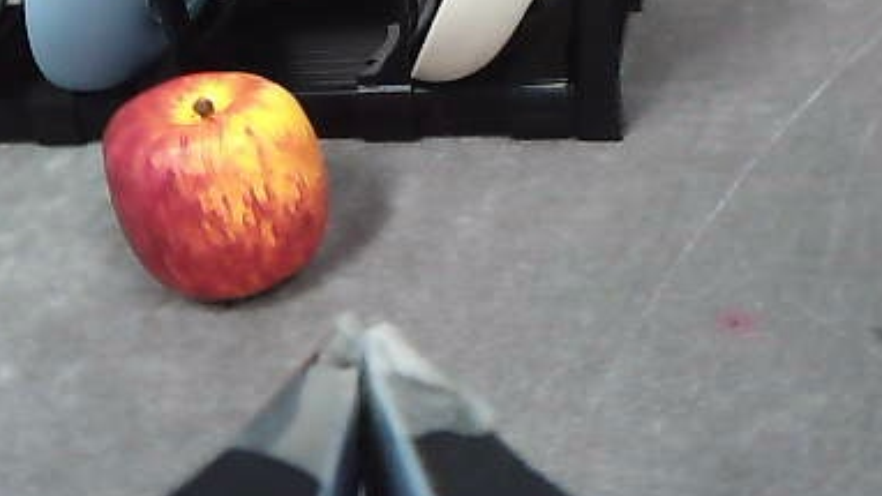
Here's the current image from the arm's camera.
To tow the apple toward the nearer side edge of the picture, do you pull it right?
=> no
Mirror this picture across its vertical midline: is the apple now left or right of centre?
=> right
